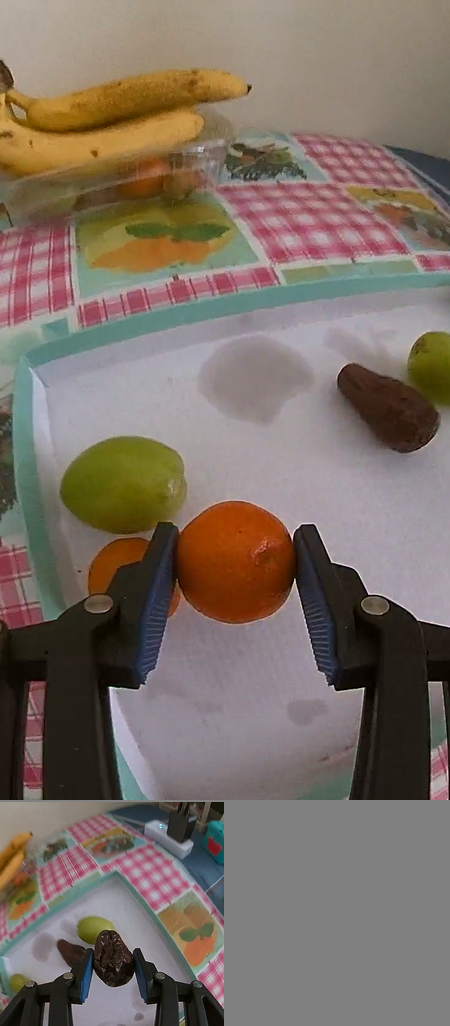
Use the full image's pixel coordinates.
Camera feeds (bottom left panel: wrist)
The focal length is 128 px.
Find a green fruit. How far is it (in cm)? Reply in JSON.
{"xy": [95, 929], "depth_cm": 15.8}
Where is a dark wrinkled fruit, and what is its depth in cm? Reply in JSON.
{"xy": [113, 959], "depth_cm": 9.9}
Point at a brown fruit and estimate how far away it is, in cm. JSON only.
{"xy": [71, 952], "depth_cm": 16.0}
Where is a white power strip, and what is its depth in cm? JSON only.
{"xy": [169, 838], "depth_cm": 20.8}
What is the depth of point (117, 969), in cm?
9.4
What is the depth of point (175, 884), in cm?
20.2
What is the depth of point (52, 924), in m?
0.208
